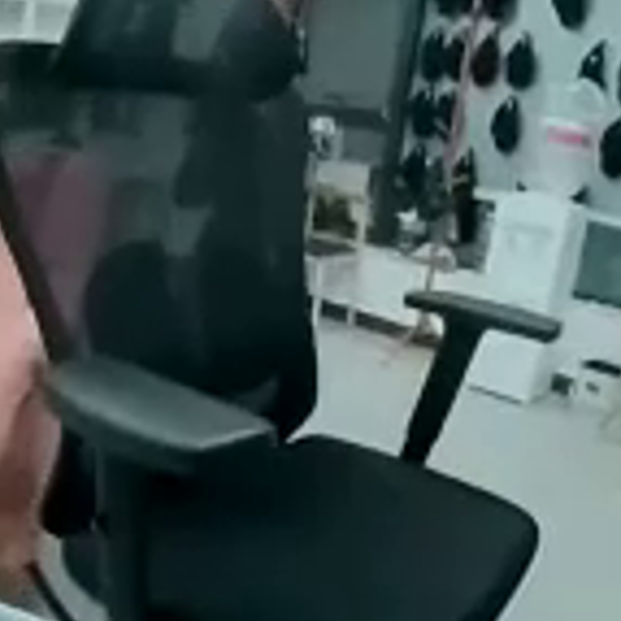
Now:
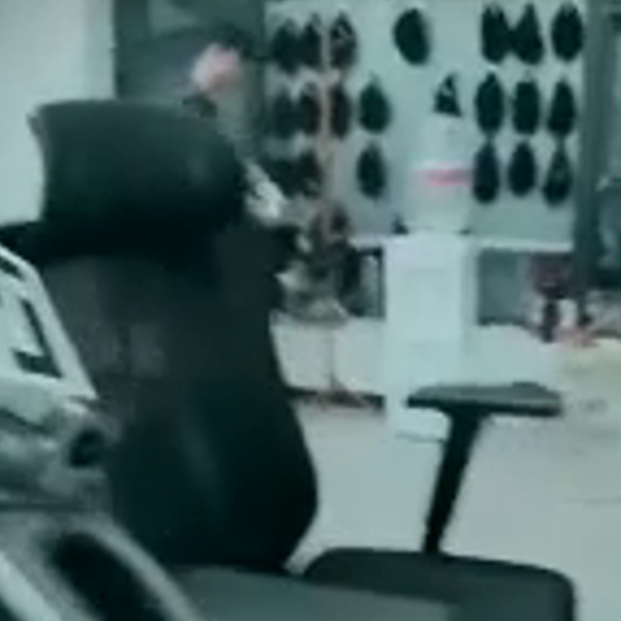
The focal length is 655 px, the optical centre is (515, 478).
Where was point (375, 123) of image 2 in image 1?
[520, 80]
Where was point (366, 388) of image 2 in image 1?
hidden
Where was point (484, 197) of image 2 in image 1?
[611, 172]
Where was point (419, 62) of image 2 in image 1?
[573, 27]
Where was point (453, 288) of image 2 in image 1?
[552, 251]
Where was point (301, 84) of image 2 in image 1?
[457, 29]
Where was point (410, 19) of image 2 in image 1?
out of view
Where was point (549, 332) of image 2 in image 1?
out of view
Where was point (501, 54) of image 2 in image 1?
out of view
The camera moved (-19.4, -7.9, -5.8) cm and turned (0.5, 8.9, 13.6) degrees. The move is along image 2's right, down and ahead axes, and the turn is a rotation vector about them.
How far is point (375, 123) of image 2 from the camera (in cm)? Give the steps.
Match in image 1: (520, 80)
Lens distortion: too large to triangulate
Depth by eye ~ 292.3 cm
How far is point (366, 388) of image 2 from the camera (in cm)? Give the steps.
Match in image 1: hidden, so can't triangulate
Depth by eye ~ 299.7 cm
